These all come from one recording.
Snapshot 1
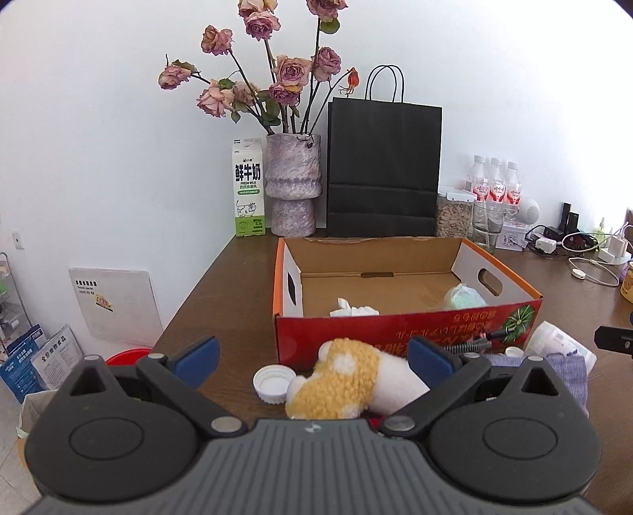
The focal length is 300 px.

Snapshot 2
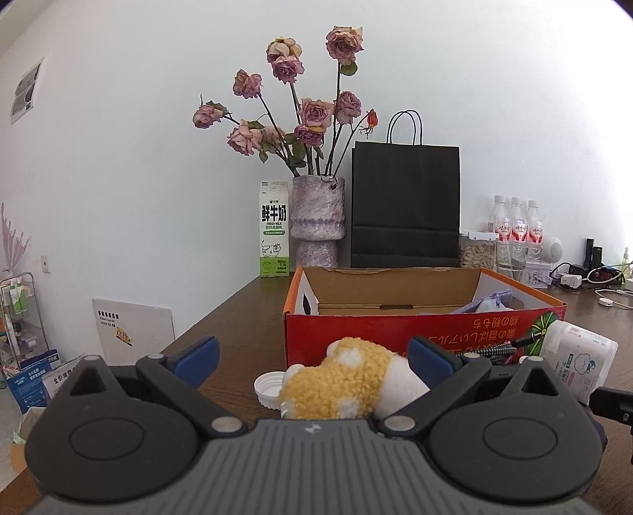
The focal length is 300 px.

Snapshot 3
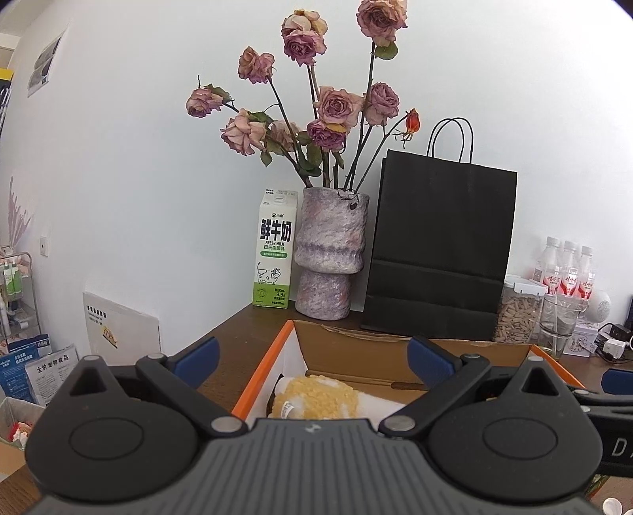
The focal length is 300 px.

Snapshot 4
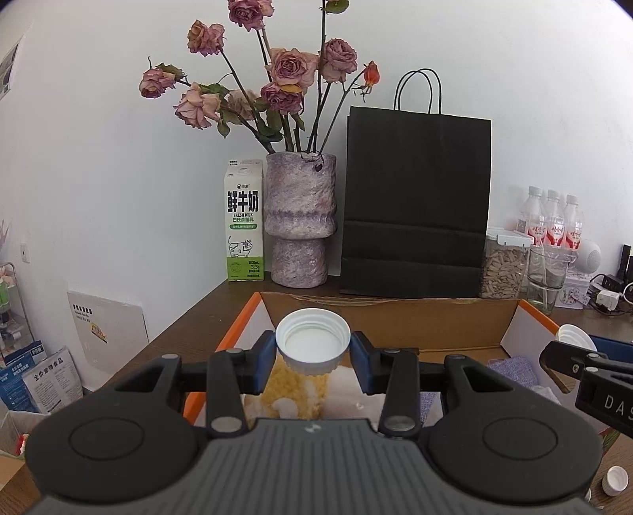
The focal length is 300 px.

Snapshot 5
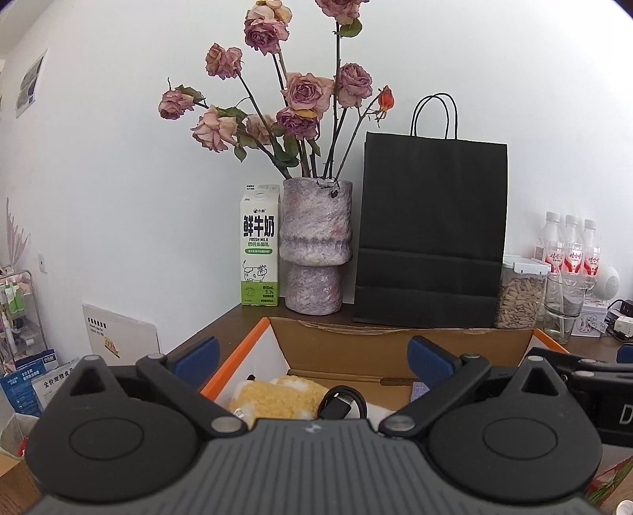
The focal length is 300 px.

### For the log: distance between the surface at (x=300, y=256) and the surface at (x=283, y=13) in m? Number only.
0.429

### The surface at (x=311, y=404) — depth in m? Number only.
0.192

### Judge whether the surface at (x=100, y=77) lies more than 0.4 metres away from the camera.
yes

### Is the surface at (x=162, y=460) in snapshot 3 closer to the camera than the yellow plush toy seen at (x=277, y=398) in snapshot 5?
yes

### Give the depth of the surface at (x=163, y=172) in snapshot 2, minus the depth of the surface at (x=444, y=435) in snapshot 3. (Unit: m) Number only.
0.776

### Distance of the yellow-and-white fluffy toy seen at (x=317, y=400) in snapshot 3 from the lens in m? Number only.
0.186

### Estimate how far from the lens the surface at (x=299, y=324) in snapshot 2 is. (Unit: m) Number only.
0.265

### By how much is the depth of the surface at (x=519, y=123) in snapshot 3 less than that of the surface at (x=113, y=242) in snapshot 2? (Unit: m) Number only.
0.397

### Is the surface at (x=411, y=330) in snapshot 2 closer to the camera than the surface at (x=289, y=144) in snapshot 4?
yes

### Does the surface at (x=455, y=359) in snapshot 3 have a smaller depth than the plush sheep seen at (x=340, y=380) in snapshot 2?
yes

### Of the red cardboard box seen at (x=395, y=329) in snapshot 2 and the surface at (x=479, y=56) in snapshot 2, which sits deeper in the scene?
surface at (x=479, y=56) in snapshot 2

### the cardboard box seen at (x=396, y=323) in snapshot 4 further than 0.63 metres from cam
no

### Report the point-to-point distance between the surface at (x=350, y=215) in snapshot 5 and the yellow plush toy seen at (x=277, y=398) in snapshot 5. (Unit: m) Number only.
0.409

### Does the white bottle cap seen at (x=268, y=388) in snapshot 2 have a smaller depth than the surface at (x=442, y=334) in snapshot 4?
yes

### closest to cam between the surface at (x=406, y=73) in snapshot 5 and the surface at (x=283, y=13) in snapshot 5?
surface at (x=283, y=13) in snapshot 5

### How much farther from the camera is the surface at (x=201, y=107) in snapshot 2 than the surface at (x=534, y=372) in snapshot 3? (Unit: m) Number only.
0.489

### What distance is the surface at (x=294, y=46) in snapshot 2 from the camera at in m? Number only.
0.518

